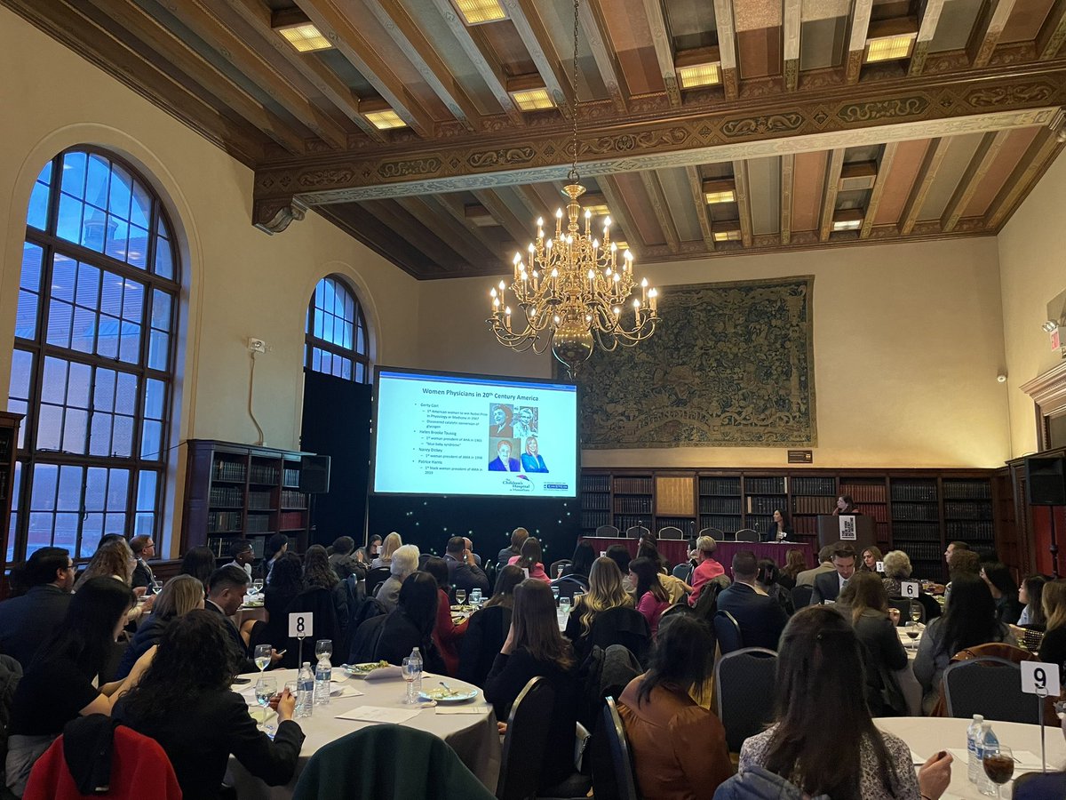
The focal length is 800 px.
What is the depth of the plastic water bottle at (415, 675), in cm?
336.1
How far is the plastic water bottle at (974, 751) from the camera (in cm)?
238.7
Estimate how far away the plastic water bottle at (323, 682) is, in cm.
337.3
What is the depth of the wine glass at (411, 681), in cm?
331.6
